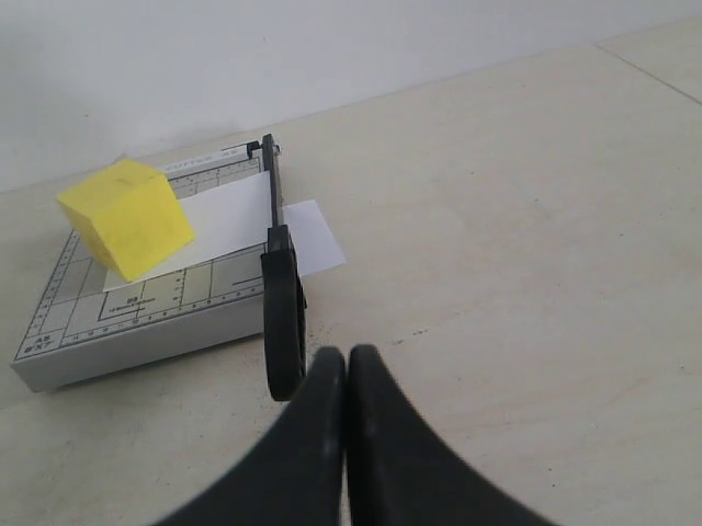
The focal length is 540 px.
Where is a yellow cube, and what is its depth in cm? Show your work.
Position in the image: (125, 213)
Edges: (101, 171), (156, 263)
Size in pixels = sqrt((156 - 101)**2 + (263 - 171)**2) = 107 px
True size ~ 8.2 cm
Distance from the camera = focal length * true size / size in pixels = 540 * 8.2 / 107 = 41.4 cm
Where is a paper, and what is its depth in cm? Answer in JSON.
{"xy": [227, 214], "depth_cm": 44.9}
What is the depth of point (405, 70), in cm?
64.8
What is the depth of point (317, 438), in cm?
7.9
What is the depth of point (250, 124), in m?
0.665
